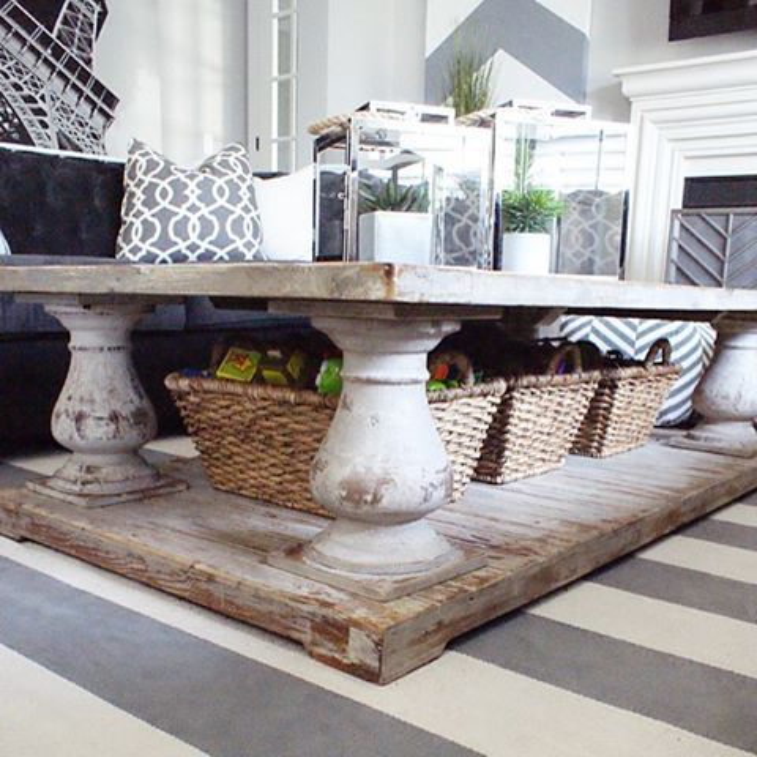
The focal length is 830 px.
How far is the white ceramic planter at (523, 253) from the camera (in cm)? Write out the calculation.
Opposite edges: (501, 253), (551, 253)
Physical size ≈ 8.5 cm
Size in the image = 551 - 501 = 50 px
Depth = focal length · physical size / size in the image = 830 · 8.5 / 50 = 141.1 cm
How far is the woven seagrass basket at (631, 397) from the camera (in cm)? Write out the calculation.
Opposite edges: (660, 338), (603, 457)
Physical size ≈ 25.1 cm
Size in the image = √((660 - 603)² + (457 - 338)²) = 132 px
Depth = focal length · physical size / size in the image = 830 · 25.1 / 132 = 157.8 cm
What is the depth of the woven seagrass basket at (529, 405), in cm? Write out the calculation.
Opposite edges: (568, 342), (513, 482)
Physical size ≈ 24.2 cm
Size in the image = √((568 - 513)² + (482 - 342)²) = 150 px
Depth = focal length · physical size / size in the image = 830 · 24.2 / 150 = 133.9 cm
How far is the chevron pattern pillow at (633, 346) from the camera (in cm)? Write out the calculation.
Opposite edges: (558, 335), (715, 335)
Physical size ≈ 38.5 cm
Size in the image = 715 - 558 = 157 px
Depth = focal length · physical size / size in the image = 830 · 38.5 / 157 = 203.5 cm
